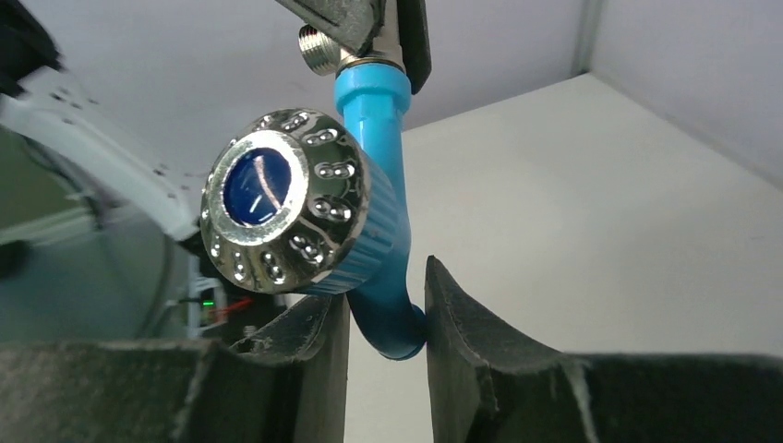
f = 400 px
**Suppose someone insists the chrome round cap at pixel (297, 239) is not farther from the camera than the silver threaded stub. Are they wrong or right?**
Right.

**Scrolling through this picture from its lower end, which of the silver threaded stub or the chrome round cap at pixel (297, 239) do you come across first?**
The chrome round cap.

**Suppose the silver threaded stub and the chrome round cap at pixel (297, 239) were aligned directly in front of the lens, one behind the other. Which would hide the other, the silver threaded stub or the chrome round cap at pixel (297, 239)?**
The chrome round cap.

